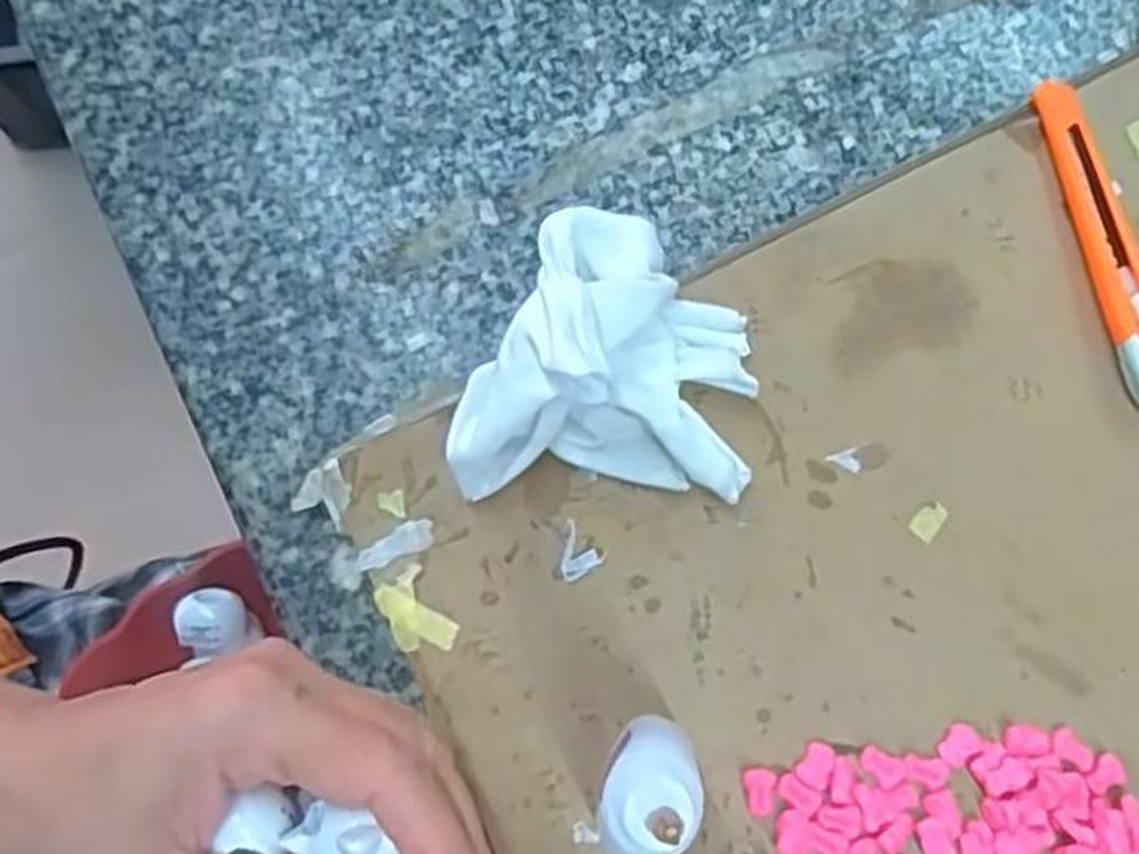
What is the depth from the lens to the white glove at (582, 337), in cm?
29.0
